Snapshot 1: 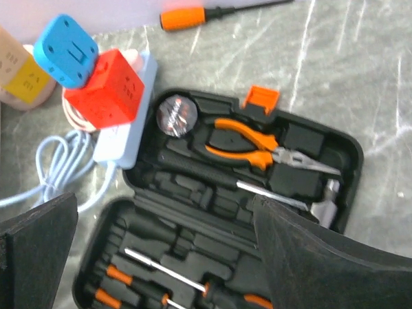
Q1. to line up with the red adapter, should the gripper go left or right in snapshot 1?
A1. left

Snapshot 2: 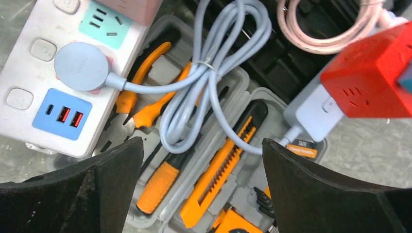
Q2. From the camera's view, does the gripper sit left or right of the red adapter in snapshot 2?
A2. left

